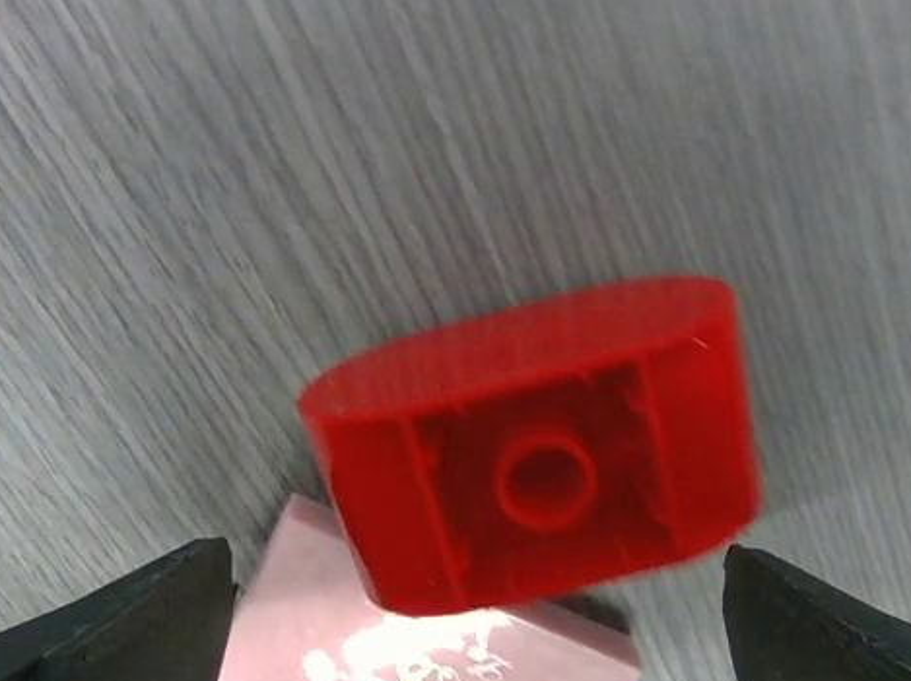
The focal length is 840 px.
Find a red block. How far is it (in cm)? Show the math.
Location: (533, 433)
Endpoints: (337, 504), (745, 395)
Apparent size = √((745 − 337)² + (504 − 395)²) = 422 px
Real size ≈ 5.6 cm
Depth = focal length × real size / apparent size = 840 × 5.6 / 422 = 11.1 cm
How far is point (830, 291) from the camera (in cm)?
14.3
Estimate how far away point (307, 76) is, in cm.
12.8
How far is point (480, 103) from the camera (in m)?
0.13
